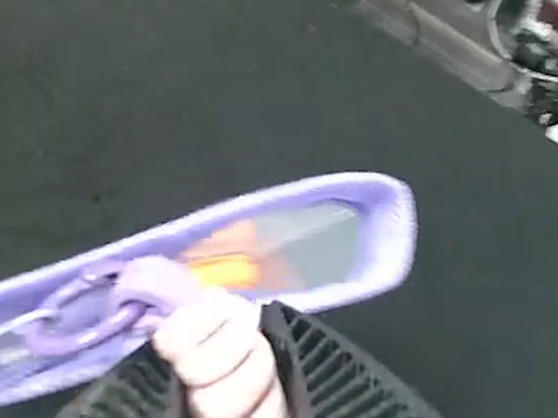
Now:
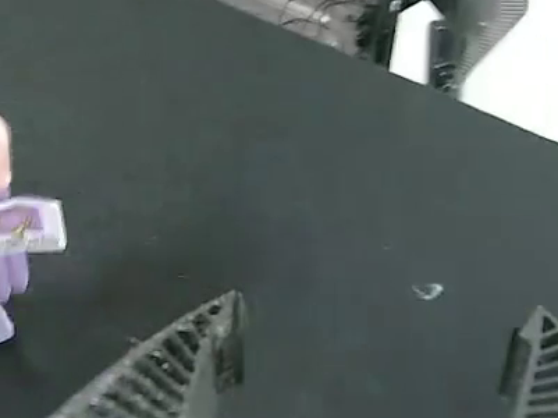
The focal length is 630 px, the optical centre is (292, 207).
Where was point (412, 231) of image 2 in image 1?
out of view
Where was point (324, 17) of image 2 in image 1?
hidden
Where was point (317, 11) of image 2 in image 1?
hidden
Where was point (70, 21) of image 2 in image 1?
[299, 46]
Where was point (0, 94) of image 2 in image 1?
[225, 97]
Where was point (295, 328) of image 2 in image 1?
[466, 404]
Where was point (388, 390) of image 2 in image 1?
out of view
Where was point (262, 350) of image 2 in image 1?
hidden
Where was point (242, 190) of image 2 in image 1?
[432, 244]
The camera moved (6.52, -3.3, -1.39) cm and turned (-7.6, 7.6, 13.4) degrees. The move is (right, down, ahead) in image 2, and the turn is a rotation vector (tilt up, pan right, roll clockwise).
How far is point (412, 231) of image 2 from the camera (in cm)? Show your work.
Same point in image 1: out of view, so can't triangulate
Depth ≈ 44.6 cm
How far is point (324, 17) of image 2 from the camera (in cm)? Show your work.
Same point in image 1: hidden, so can't triangulate
Depth ≈ 169.2 cm
